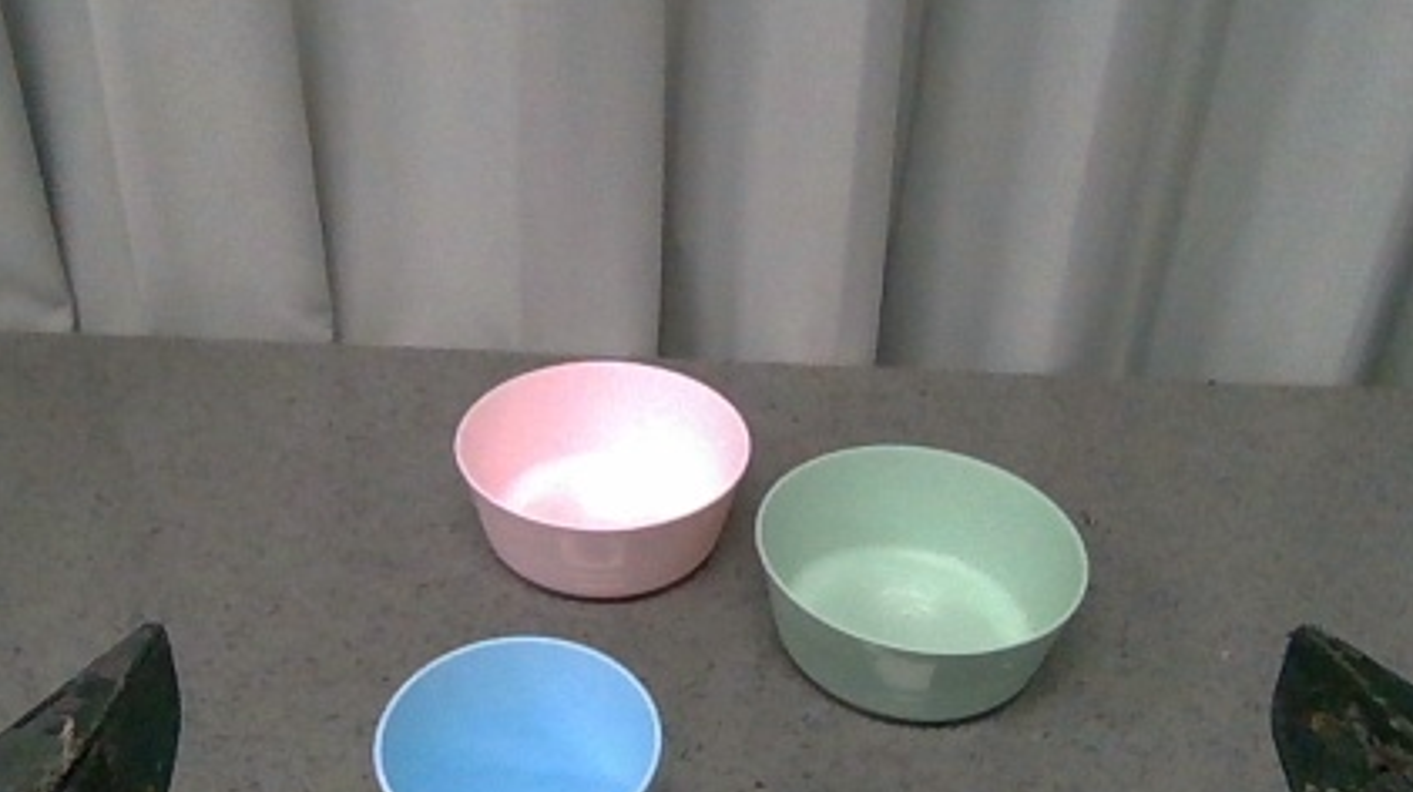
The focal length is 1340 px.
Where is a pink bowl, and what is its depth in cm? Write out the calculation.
Position in the image: (599, 464)
Edges: (464, 478), (740, 478)
Size in the image = 740 - 464 = 276 px
True size ~ 11.5 cm
Distance from the camera = focal length * true size / size in the image = 1340 * 11.5 / 276 = 55.8 cm
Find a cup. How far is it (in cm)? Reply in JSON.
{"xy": [515, 750], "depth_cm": 41.0}
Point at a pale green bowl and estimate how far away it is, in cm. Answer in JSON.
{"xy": [928, 578], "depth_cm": 53.7}
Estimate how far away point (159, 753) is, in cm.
9.6
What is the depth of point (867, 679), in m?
0.47
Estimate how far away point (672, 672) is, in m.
0.50
